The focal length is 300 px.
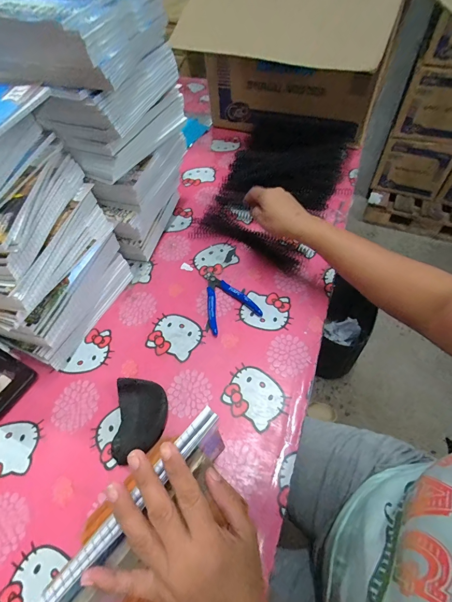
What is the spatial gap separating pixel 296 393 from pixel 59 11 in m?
0.506

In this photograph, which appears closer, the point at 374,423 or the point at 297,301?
the point at 297,301

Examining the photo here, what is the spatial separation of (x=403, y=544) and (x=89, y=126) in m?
0.527

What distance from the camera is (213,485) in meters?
0.256

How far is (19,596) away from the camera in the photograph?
0.313 metres

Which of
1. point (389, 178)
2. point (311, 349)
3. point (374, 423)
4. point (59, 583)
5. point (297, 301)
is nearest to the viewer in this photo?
point (59, 583)

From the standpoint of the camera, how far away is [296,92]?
28.82 inches

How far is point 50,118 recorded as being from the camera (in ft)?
1.255

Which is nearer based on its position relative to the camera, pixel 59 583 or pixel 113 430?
pixel 59 583

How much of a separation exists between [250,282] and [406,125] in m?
1.614

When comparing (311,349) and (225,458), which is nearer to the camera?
(225,458)

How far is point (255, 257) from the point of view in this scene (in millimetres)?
568

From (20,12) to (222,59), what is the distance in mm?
536

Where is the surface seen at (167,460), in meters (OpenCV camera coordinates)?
(-0.045, 0.122, 0.230)

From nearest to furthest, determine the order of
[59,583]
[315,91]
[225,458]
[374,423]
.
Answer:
[59,583], [225,458], [315,91], [374,423]

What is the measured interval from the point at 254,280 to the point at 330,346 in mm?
640

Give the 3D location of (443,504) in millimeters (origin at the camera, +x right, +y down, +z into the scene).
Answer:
(162, 152, 225)

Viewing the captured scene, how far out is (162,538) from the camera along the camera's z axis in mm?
211

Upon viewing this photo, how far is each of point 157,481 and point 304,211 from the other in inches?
15.21

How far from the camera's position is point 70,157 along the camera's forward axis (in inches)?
16.50

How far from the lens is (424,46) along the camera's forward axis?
1.260m

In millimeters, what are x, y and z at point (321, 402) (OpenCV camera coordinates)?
(388, 414, 1235)

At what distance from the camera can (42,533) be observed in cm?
34.2
